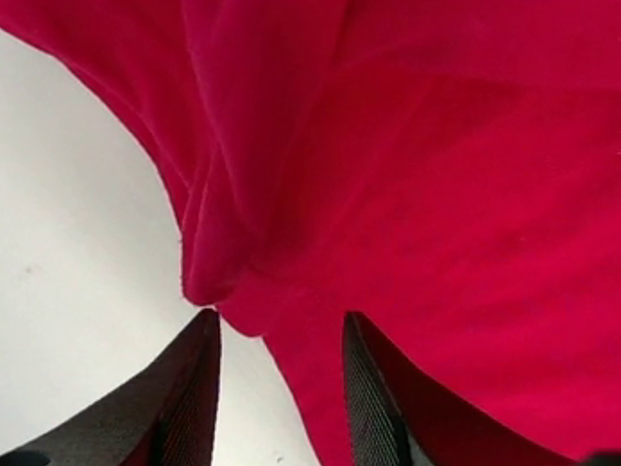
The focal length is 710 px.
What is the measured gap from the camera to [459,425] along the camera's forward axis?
8.7cm

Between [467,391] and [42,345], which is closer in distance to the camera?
[467,391]

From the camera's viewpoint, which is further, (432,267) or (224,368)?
(224,368)

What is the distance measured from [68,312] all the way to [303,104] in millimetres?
130

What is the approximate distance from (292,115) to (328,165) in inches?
0.87

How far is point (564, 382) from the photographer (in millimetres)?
205

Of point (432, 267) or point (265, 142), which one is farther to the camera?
point (432, 267)

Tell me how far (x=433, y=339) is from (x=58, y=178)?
122mm

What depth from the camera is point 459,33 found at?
14.6 cm

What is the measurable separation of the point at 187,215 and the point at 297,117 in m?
0.043

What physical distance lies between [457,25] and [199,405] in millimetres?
92

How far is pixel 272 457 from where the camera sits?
0.256 m

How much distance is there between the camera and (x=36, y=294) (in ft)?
0.786

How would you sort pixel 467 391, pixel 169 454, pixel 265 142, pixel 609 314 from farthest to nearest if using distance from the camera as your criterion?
pixel 467 391, pixel 609 314, pixel 265 142, pixel 169 454

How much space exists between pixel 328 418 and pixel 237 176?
107 millimetres

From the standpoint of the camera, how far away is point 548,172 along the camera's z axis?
0.174m

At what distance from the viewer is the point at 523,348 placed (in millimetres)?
202

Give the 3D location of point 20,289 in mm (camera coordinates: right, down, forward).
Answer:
(-100, 19, 240)

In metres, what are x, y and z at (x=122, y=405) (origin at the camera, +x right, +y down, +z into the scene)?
(-0.025, 0.023, 0.093)

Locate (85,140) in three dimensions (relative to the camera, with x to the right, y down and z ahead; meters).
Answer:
(-0.065, -0.027, 0.201)

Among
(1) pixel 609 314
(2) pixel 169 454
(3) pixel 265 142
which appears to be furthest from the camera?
(1) pixel 609 314

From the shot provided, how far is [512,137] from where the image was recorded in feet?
0.563

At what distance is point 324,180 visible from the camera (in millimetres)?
178
